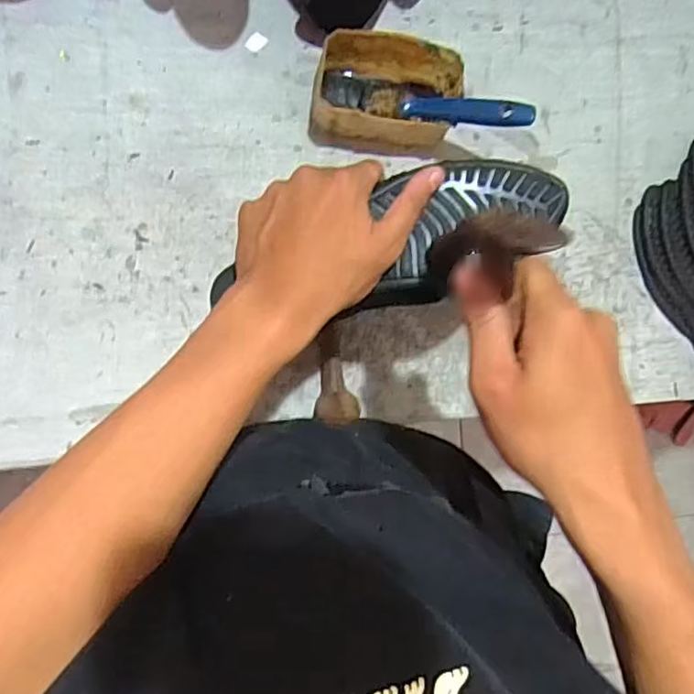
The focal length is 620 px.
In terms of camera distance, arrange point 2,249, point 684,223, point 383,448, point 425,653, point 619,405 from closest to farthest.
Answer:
point 425,653
point 619,405
point 383,448
point 2,249
point 684,223

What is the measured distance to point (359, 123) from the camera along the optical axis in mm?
529

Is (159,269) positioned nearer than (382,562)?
No

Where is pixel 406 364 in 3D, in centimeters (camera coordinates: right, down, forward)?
(5.7, 1.7, 59.6)

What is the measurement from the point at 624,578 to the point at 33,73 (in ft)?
1.91

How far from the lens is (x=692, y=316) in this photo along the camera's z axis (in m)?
0.62

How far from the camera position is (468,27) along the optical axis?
1.949 ft

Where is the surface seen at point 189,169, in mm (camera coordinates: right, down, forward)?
(-142, -161, 561)

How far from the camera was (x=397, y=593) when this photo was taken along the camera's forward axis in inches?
10.91

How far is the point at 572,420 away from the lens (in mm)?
288

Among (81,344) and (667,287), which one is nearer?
(81,344)

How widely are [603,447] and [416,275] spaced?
0.16m

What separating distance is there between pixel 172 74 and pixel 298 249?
29.3 cm

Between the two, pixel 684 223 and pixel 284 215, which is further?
pixel 684 223

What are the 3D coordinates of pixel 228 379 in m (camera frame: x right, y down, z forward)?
(-0.064, 0.017, 0.333)

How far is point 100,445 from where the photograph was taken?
11.74 inches

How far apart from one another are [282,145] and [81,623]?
440mm

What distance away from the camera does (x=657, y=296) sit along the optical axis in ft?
2.06

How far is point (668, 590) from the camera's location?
0.908 ft

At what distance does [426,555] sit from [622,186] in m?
0.47

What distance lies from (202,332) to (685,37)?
58.4cm

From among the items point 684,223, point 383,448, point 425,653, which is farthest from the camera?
point 684,223

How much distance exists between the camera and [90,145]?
1.794 feet
